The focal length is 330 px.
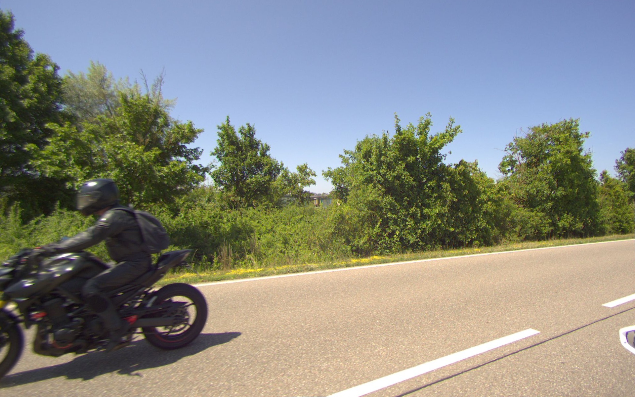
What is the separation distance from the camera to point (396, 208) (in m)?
11.8

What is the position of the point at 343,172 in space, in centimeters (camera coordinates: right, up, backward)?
(117, 134, -1592)

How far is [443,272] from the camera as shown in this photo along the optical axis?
6.93m

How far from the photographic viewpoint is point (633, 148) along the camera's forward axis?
2624cm

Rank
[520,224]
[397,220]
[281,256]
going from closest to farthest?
[281,256], [397,220], [520,224]

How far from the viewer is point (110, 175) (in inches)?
331

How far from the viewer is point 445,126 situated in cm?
1291

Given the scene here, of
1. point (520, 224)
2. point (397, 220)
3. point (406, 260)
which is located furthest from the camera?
point (520, 224)

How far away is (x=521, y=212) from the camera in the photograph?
15.2m

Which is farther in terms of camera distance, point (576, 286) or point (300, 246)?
point (300, 246)

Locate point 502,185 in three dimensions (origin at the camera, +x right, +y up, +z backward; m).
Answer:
(10.06, 0.83, -17.93)

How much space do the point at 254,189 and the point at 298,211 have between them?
10.3 ft

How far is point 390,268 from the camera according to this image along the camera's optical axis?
717 centimetres

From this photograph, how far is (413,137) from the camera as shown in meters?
13.1

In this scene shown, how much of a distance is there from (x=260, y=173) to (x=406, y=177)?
745 centimetres

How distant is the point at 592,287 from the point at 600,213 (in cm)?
1879

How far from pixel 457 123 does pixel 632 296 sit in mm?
8297

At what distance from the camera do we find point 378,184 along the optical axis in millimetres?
11942

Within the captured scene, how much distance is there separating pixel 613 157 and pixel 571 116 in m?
16.6

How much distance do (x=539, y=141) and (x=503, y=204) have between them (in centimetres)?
447

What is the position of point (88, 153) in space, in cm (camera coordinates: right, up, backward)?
(-652, 129, -918)

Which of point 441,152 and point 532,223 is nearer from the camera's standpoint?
point 441,152

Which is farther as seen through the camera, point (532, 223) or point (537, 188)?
point (537, 188)
